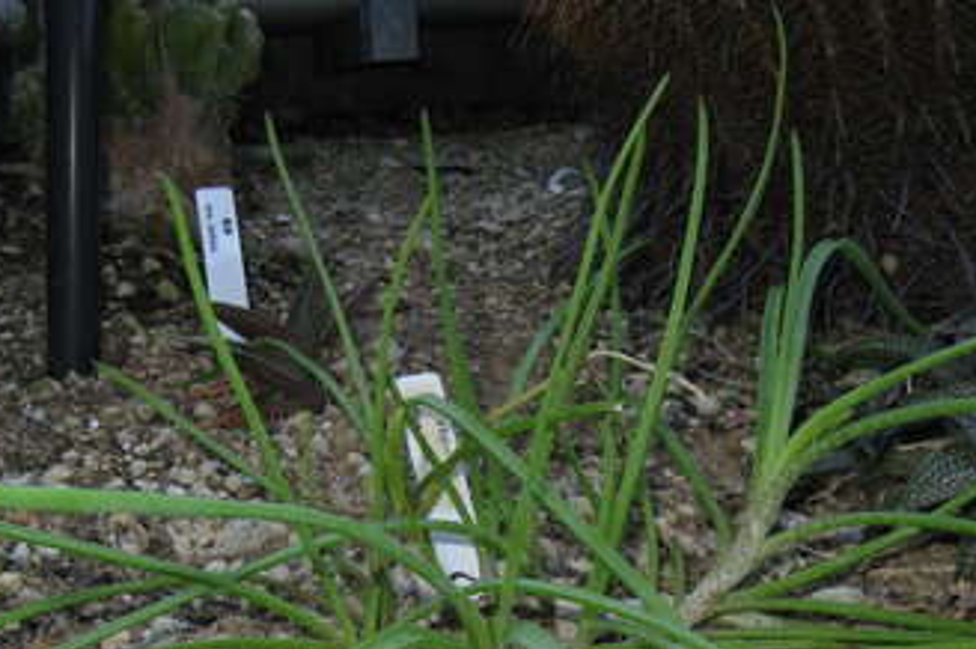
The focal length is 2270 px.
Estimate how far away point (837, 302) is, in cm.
148.2
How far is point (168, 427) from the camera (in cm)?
131.8
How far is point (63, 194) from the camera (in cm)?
130.5
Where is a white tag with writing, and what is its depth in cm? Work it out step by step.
Location: (421, 465)
Edge pixels: (418, 373), (465, 582)
Size in pixels = √((465 − 418)² + (582 − 373)²) = 214 px
True size ≈ 10.4 cm
Distance from the camera = focal length × true size / size in pixels = 2270 × 10.4 / 214 = 110.3 cm
